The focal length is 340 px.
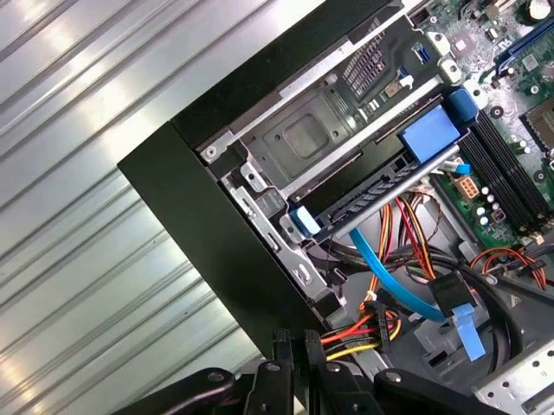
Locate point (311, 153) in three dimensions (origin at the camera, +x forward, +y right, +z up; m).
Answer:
(0.339, 0.034, 0.058)

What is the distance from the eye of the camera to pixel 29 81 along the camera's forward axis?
338mm

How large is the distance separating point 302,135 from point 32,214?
28.8 centimetres

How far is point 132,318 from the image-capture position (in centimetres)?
35.5

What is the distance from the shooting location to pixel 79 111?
13.45 inches

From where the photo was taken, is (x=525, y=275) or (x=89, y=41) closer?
(x=525, y=275)

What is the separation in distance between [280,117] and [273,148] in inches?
1.22

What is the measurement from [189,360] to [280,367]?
28.1 cm

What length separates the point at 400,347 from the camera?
1.073ft

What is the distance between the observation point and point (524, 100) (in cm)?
32.2

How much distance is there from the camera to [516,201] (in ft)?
1.058

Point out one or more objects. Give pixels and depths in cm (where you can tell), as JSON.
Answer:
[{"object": "blue data cable", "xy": [389, 277]}, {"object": "disk", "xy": [372, 195], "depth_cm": 19.7}]

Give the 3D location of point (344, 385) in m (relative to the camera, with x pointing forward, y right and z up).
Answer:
(0.101, 0.020, -0.052)

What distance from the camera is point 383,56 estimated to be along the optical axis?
23.0 centimetres

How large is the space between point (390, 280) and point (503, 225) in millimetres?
179

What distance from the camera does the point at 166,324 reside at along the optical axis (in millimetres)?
355

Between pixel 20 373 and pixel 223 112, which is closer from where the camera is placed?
pixel 223 112
